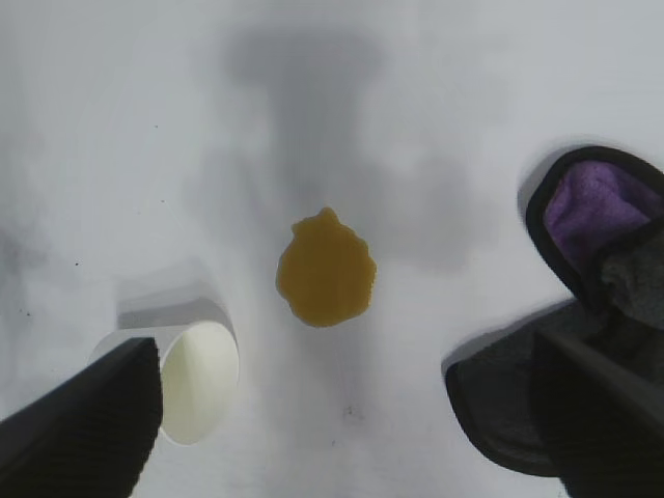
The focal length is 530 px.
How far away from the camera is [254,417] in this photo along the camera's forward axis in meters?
0.339

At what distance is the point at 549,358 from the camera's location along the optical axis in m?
0.108

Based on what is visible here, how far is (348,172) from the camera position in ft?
1.024

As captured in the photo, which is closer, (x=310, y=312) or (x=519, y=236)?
(x=519, y=236)

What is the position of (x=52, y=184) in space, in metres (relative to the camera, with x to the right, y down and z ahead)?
(-0.218, -0.041, 0.415)

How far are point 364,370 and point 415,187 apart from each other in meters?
0.109

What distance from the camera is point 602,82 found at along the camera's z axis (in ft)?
0.844

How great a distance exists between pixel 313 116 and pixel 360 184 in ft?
0.170

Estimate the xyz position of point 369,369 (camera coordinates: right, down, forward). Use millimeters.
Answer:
(20, 76, 306)

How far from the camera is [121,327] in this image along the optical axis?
1.266ft

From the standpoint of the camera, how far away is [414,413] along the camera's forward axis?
295 mm

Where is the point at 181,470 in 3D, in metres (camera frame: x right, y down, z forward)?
(-0.104, 0.158, 0.363)

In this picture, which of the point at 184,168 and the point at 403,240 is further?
the point at 184,168

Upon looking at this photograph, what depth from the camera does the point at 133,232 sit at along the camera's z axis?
381mm

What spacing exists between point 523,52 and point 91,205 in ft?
1.022

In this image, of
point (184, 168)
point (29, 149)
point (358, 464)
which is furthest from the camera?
point (29, 149)

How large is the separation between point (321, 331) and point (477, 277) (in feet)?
0.324

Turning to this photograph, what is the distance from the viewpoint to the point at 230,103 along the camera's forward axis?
34.7 centimetres

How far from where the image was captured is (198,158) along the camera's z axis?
0.357 m

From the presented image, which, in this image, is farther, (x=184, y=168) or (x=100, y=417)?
(x=184, y=168)

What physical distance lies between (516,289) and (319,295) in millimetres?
112

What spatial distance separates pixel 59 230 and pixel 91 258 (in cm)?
3.9

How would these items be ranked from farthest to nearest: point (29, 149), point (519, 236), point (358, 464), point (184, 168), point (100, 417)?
1. point (29, 149)
2. point (184, 168)
3. point (358, 464)
4. point (519, 236)
5. point (100, 417)
